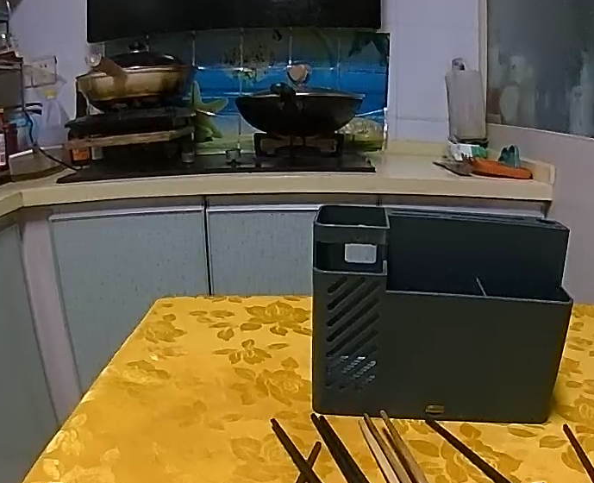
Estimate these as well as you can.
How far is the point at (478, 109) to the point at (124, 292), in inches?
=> Somewhere around 43.4in.
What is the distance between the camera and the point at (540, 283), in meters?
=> It's roughly 0.418m from the lens.
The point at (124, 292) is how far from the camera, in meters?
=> The point at (124, 292) sits about 1.160m away.
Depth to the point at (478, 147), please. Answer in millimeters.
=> About 1497mm from the camera.
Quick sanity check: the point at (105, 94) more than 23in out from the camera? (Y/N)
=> Y.
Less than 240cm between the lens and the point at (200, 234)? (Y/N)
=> Y.
